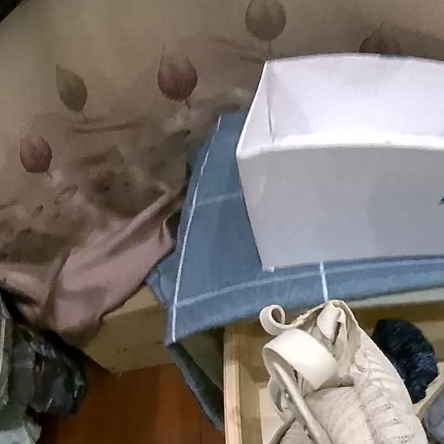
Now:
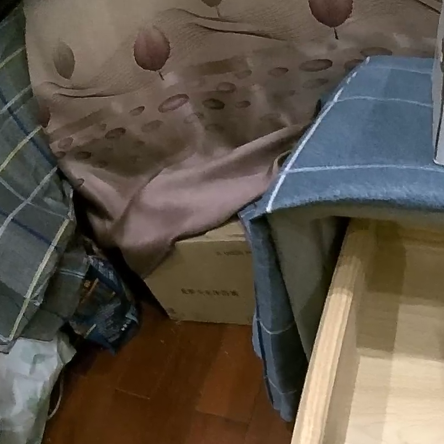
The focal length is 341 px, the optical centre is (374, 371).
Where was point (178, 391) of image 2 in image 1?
[137, 433]
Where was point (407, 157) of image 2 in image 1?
[245, 269]
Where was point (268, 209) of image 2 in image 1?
[173, 339]
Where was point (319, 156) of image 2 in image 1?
[191, 283]
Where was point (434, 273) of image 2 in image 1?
hidden
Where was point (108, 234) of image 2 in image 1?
[41, 320]
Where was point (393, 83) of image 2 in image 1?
[235, 168]
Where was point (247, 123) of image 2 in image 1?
[133, 198]
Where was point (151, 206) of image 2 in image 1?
[72, 290]
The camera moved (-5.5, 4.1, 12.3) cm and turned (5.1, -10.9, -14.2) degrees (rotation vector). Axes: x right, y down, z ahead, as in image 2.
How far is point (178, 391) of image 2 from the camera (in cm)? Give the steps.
In image 1: (137, 433)
Lens distortion: too large to triangulate
Estimated depth ≈ 60.3 cm
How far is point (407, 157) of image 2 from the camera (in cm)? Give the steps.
In image 1: (245, 269)
Lens distortion: too large to triangulate
Estimated depth ≈ 16.2 cm
